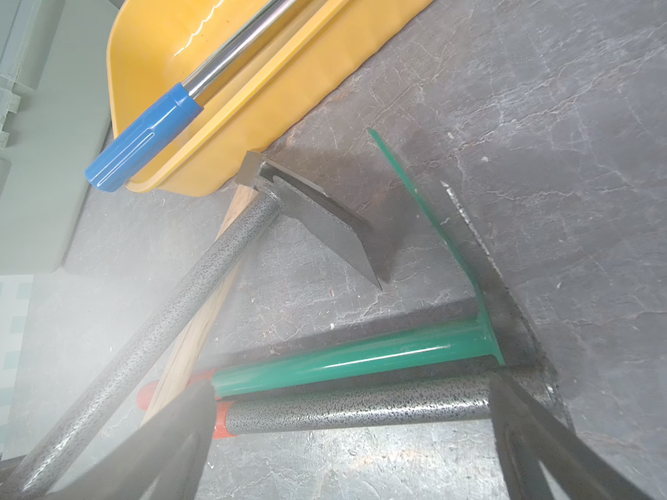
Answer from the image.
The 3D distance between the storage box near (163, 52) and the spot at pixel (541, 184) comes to 44.8 cm.
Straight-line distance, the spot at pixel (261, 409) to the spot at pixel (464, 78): 27.6 cm.
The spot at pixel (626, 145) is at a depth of 14.8 cm.
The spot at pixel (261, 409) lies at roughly 21.9 cm from the camera.
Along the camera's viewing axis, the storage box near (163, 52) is 36.7 cm out.
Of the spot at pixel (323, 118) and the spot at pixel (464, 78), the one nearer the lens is the spot at pixel (464, 78).
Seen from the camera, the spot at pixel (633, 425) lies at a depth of 13.5 cm.
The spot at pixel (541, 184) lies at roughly 16.7 cm from the camera.
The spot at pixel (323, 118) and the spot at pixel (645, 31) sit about 22.0 cm from each other.
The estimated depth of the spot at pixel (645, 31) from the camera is 14.9 cm.
